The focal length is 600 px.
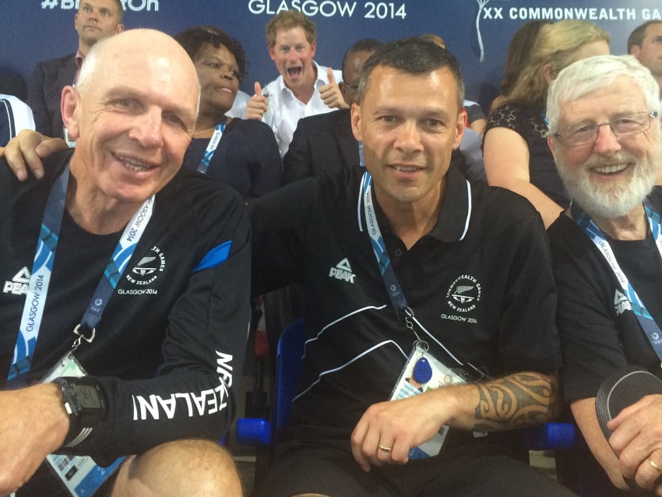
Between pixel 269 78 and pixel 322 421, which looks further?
pixel 269 78

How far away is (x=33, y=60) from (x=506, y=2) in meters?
3.42

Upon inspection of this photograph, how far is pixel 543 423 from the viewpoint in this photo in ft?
4.80

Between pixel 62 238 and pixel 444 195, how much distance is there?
97 cm

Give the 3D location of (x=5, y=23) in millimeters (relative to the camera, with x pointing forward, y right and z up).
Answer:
(4307, -2303, 1591)

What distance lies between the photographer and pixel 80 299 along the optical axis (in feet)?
4.45

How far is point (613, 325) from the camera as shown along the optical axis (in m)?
1.51

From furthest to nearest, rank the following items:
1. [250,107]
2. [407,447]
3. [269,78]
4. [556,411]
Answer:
[269,78] > [250,107] > [556,411] > [407,447]

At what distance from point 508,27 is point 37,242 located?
390 cm

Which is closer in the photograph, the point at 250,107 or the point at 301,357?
the point at 301,357

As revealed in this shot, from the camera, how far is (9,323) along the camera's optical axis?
1.35 metres

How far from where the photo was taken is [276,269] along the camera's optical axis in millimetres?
1689

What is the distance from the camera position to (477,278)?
60.9 inches

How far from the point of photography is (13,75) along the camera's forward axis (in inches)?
169

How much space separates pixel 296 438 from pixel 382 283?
1.48ft

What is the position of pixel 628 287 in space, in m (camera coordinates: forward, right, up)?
(1.53, 0.77, -0.10)

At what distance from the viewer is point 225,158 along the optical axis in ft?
9.30

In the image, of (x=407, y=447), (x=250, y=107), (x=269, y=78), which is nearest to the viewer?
(x=407, y=447)

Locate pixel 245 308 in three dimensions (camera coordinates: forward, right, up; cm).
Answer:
(143, -20, -14)

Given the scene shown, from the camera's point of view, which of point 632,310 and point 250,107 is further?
point 250,107

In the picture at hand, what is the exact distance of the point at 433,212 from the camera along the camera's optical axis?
165 centimetres

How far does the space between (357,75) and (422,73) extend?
1.94 metres

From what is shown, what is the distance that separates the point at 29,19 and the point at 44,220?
3650mm
